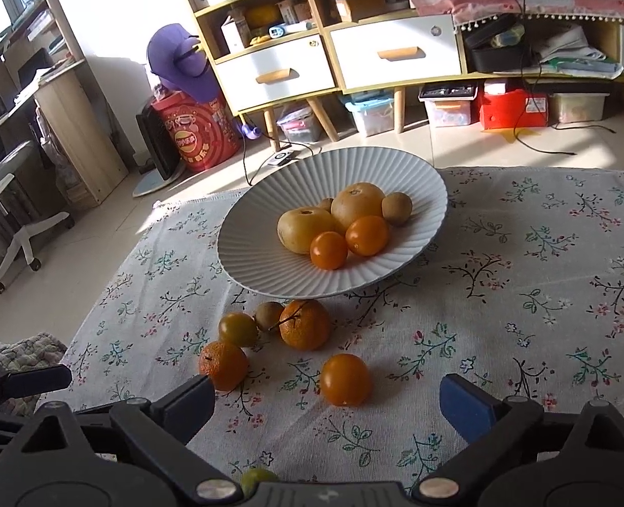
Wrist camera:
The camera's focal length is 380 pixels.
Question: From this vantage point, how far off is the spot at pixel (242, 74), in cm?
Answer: 108.9

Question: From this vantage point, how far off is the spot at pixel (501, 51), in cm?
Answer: 85.0

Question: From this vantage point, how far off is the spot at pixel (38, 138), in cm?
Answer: 135.5

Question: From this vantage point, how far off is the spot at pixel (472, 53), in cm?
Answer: 89.6

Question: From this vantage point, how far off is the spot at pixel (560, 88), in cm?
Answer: 87.4

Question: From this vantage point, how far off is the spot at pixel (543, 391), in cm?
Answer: 18.2

